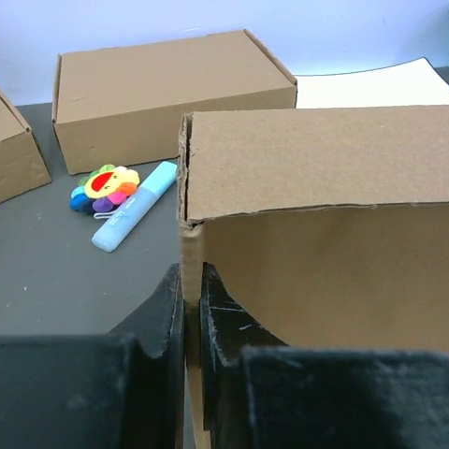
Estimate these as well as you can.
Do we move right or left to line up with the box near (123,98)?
left

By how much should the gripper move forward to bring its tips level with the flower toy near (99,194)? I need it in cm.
16.6

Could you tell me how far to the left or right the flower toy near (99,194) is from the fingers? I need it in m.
0.090 to the left

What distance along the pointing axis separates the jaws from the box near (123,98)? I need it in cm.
27.0

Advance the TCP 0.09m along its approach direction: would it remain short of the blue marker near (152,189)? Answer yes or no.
yes

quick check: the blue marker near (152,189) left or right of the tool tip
left

